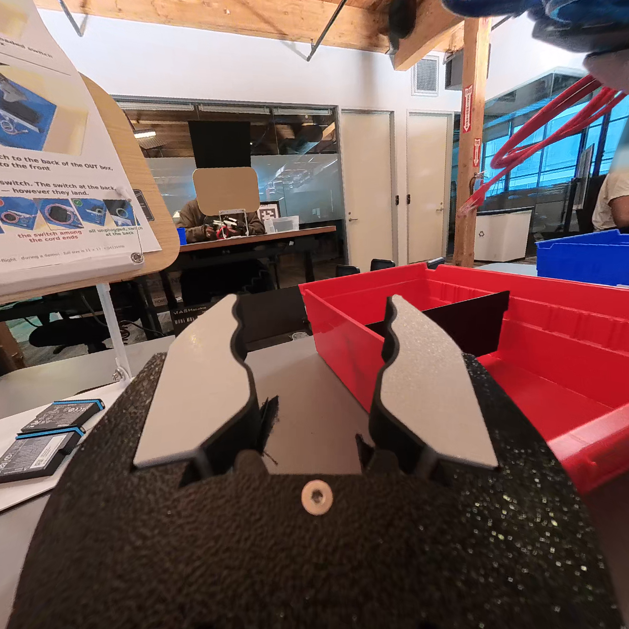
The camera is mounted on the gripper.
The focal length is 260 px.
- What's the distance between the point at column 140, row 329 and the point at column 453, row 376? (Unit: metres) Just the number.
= 2.27
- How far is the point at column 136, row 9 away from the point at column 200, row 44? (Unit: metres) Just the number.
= 0.59
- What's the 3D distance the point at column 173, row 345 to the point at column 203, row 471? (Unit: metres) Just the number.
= 0.04
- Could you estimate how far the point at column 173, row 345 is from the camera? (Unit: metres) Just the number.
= 0.09
